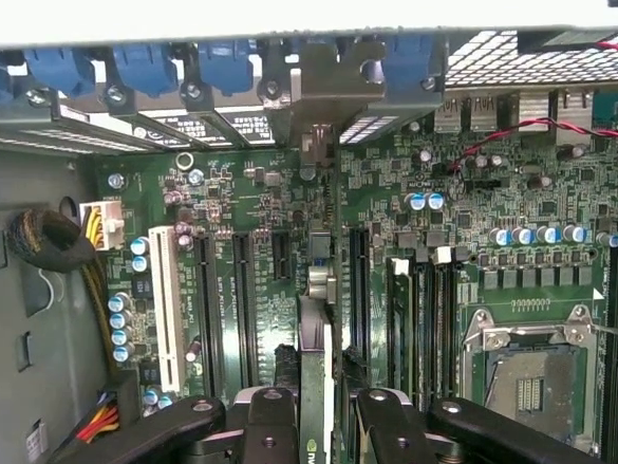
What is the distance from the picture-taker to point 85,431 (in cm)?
18.3

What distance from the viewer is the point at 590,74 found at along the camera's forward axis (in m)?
0.170

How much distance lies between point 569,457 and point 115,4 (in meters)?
0.114

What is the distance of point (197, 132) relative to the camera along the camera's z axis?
0.155m

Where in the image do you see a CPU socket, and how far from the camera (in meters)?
(531, 371), 0.235 meters

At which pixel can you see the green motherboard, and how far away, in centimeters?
[279,201], 21.9 centimeters

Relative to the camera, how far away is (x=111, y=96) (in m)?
0.105

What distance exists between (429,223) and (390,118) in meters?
0.106

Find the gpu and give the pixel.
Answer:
[317,398]

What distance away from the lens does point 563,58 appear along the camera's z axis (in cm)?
14.4

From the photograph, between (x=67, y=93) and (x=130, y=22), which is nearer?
(x=130, y=22)

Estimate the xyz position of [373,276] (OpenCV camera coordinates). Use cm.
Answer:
(3.5, 2.4, 22.6)

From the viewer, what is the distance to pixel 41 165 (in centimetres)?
17.7

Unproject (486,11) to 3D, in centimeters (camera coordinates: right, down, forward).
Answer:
(2.9, -3.6, 6.7)

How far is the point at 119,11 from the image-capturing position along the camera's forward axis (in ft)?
0.211

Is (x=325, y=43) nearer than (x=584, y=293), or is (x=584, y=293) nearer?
(x=325, y=43)

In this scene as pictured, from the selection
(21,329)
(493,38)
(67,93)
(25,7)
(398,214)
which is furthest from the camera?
(398,214)

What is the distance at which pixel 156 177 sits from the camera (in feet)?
0.705

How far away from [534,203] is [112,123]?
0.683 feet

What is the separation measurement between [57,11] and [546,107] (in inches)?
7.78
